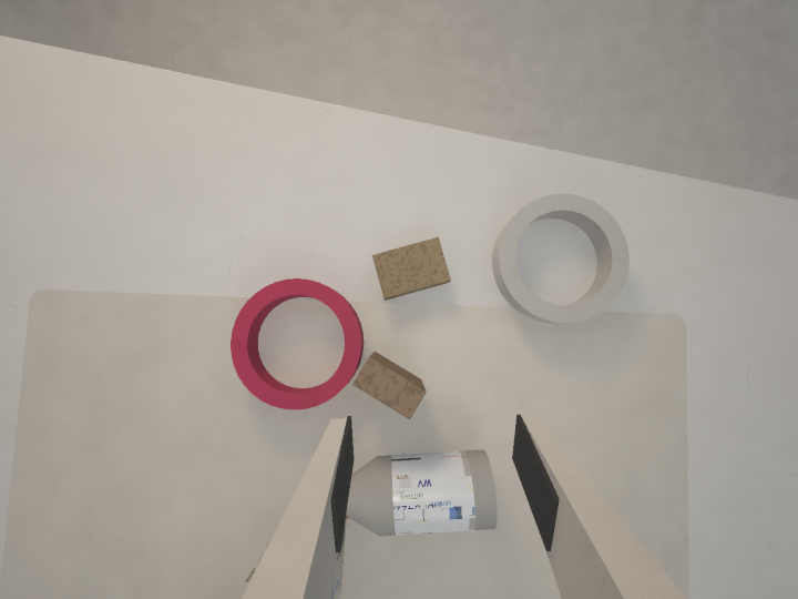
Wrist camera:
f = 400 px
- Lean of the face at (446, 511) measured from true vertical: 82 deg
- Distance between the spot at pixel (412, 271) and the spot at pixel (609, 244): 157 millimetres
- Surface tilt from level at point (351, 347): 0 deg
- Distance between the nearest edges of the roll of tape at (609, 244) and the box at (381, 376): 97 millimetres
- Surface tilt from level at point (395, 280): 0 deg
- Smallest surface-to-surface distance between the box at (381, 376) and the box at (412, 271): 43 millimetres
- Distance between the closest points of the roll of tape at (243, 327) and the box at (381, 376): 5 millimetres
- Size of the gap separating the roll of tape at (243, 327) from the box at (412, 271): 26 millimetres
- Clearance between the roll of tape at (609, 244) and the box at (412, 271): 38 millimetres
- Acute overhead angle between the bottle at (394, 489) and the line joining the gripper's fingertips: 3 deg
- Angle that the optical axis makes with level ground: 86 deg
